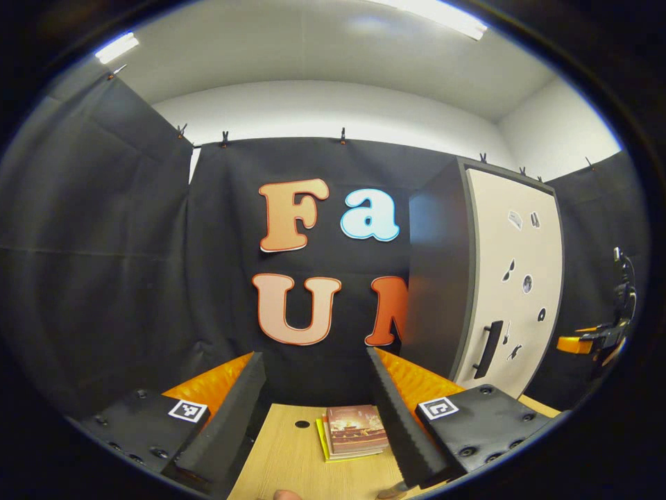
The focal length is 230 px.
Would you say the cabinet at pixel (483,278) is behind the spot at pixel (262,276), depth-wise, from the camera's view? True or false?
false
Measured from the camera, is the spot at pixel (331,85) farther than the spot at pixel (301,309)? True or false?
true
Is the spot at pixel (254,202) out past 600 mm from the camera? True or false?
true
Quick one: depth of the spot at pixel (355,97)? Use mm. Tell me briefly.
Close to 949 mm.
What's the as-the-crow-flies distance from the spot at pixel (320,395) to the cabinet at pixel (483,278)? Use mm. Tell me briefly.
~853 mm
